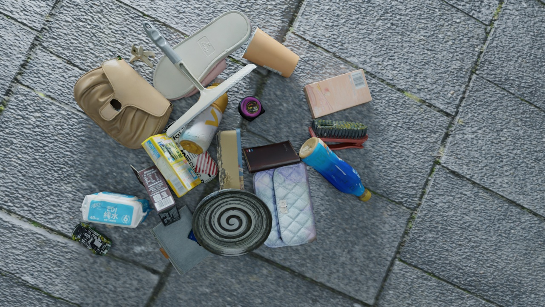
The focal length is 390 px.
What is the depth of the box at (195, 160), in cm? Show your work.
Endpoints: (170, 122), (213, 178)
Physical size ≈ 16.5 cm
Size in the image = √((213 - 170)² + (178 - 122)²) = 71 px
Depth = focal length × physical size / size in the image = 390 × 16.5 / 71 = 90.6 cm
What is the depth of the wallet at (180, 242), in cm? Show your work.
Endpoints: (160, 222), (192, 268)
Physical size ≈ 13.0 cm
Size in the image = √((192 - 160)² + (268 - 222)²) = 56 px
Depth = focal length × physical size / size in the image = 390 × 13.0 / 56 = 90.5 cm
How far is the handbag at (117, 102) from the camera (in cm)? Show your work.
Endpoints: (89, 71), (157, 134)
Physical size ≈ 20.5 cm
Size in the image = √((157 - 89)² + (134 - 71)²) = 93 px
Depth = focal length × physical size / size in the image = 390 × 20.5 / 93 = 86.0 cm
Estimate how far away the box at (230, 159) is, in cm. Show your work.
Endpoints: (227, 130), (231, 188)
Physical size ≈ 13.4 cm
Size in the image = √((231 - 227)² + (188 - 130)²) = 58 px
Depth = focal length × physical size / size in the image = 390 × 13.4 / 58 = 90.1 cm
